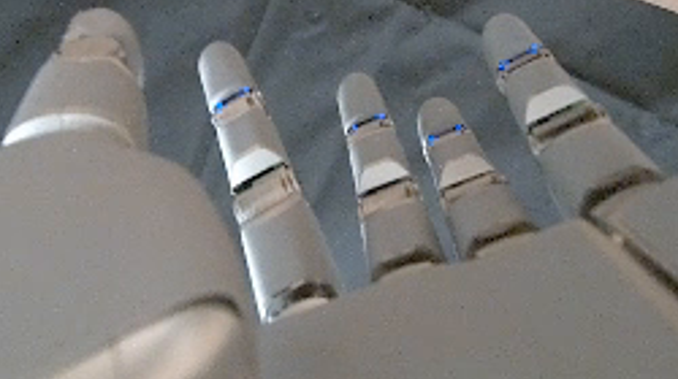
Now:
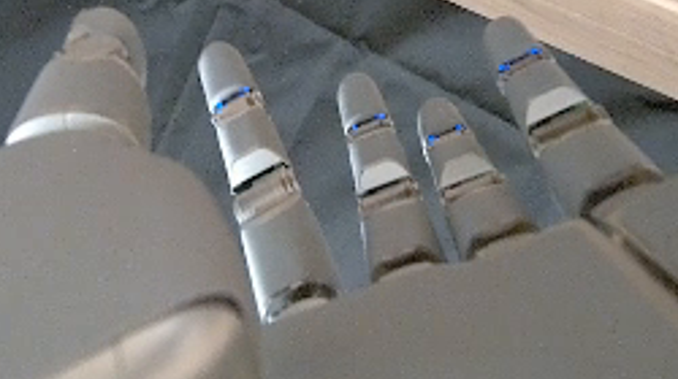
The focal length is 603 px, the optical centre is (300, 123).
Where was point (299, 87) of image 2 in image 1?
[361, 56]
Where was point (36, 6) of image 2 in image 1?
out of view
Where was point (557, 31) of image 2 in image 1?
out of view
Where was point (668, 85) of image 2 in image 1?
out of view
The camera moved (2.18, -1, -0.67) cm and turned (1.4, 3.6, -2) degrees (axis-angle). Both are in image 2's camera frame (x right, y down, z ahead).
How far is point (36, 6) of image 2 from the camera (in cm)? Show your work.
Match in image 1: out of view, so can't triangulate
Depth by eye ~ 56.5 cm
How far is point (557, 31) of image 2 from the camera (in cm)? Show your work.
Match in image 1: out of view, so can't triangulate
Depth by eye ~ 36.9 cm
